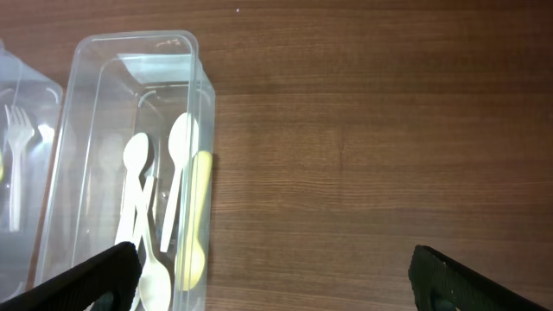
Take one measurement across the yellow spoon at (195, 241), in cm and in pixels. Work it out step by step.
True span ≈ 15.6 cm
Edge pixels: (188, 290), (208, 152)
Span in the image = √((208 − 188)² + (290 − 152)²) = 139 px
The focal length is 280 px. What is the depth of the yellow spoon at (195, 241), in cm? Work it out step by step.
Distance from the camera = focal length × true span ÷ span in the image = 280 × 15.6 ÷ 139 = 31.4 cm
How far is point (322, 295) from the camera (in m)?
0.309
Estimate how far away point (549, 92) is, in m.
0.336
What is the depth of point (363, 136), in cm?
34.3
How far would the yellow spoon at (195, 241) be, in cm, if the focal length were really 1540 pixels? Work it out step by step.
Distance from the camera = focal length × true span ÷ span in the image = 1540 × 15.6 ÷ 139 = 172.8 cm
